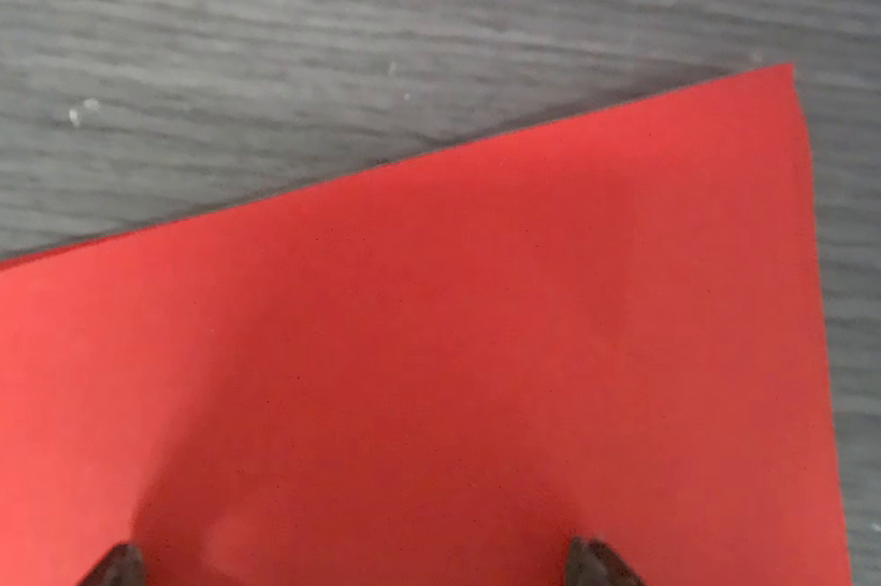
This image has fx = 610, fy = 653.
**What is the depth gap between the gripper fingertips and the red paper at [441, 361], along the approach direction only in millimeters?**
9 mm.

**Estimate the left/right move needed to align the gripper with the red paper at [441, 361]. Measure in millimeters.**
Right by 9 mm.

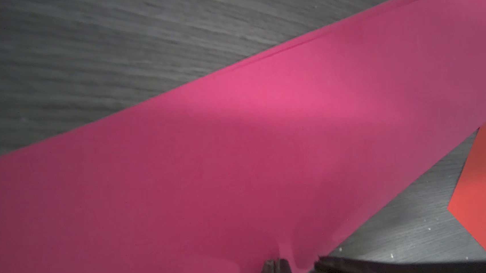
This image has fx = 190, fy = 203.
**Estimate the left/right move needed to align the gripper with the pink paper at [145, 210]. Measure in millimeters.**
Left by 47 mm.

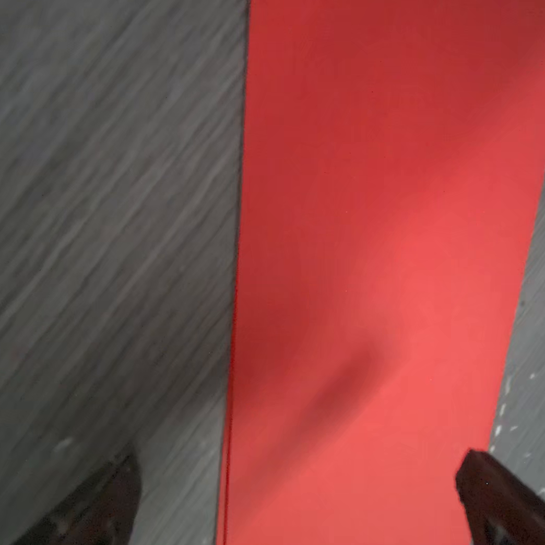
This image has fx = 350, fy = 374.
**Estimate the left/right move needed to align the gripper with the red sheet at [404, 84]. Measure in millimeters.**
Right by 33 mm.

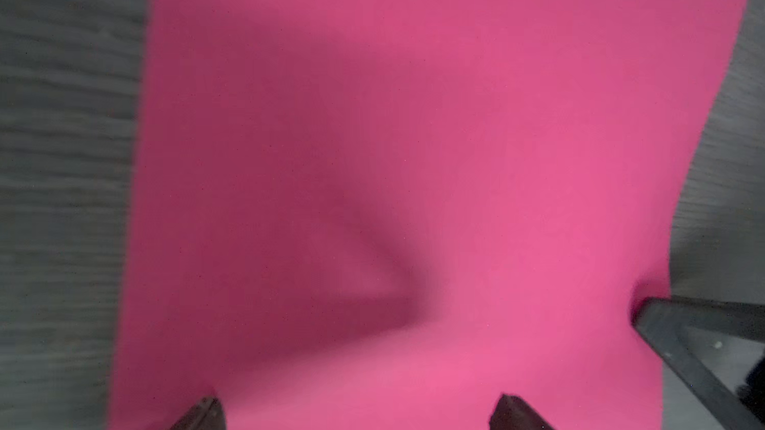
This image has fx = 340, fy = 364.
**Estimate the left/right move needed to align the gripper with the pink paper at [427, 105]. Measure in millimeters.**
Right by 21 mm.

